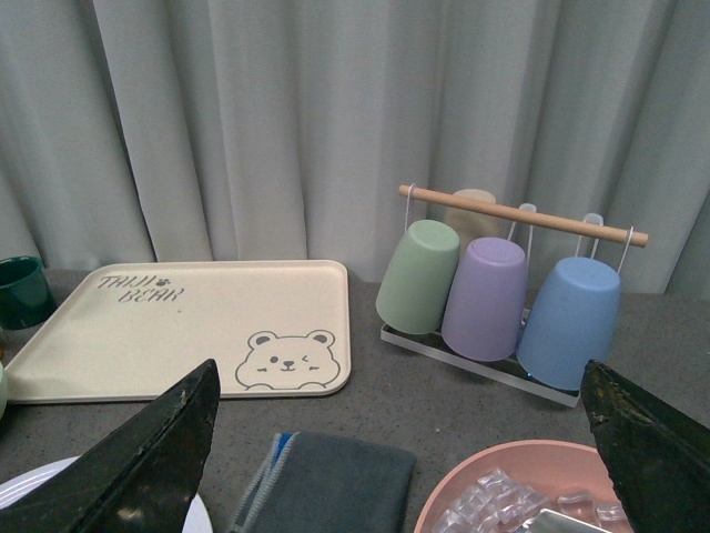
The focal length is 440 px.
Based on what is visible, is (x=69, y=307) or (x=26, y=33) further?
(x=69, y=307)

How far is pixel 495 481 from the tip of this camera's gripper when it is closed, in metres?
0.244

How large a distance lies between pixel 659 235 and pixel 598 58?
0.841ft

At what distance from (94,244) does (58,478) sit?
0.677m

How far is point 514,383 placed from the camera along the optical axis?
1.556 ft

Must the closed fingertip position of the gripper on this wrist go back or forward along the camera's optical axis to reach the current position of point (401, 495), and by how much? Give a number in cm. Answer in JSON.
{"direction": "forward", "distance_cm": 25.1}

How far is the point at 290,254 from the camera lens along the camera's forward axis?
0.664 m

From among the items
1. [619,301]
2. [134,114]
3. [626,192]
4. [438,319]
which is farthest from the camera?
[626,192]

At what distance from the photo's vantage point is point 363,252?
645mm

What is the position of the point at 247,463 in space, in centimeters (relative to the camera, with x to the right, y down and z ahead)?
(-9.5, 16.9, 38.8)

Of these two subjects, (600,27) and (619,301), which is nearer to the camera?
(619,301)

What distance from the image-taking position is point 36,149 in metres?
0.572

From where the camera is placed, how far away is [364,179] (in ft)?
1.922

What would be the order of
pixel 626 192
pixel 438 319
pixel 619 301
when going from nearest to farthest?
1. pixel 619 301
2. pixel 438 319
3. pixel 626 192

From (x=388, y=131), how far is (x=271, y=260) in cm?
25.9

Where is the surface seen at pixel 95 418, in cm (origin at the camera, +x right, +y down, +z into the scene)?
(-26.0, 14.6, 43.8)

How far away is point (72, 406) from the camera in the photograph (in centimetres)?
45.2

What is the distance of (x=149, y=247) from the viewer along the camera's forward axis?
66.1cm

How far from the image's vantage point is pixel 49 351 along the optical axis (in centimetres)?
52.1

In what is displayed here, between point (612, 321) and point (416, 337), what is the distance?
207 mm

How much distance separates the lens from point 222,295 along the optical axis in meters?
0.620

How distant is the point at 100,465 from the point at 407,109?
1.759 feet

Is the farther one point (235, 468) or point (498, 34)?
point (498, 34)

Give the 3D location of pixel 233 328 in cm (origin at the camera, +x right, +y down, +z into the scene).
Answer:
(-15.4, 7.1, 55.9)

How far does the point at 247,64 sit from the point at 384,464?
454 millimetres

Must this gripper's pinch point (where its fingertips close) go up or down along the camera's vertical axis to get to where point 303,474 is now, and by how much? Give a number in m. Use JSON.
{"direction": "down", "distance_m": 0.147}

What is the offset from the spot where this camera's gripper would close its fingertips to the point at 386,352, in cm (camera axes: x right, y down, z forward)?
(2.9, 7.3, 42.4)
